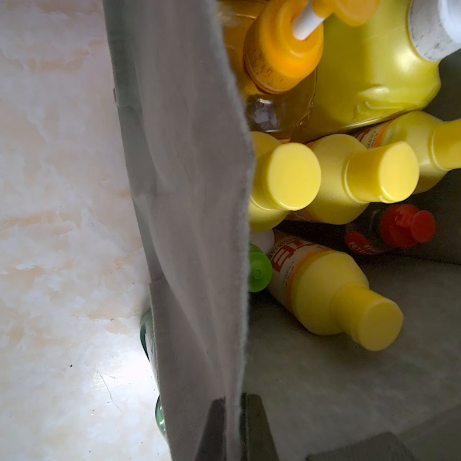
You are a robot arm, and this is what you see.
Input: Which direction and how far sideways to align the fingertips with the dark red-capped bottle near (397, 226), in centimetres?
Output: 12.1 cm right
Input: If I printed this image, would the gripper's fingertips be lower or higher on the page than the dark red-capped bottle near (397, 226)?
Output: lower
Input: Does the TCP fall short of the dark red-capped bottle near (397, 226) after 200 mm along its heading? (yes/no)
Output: no
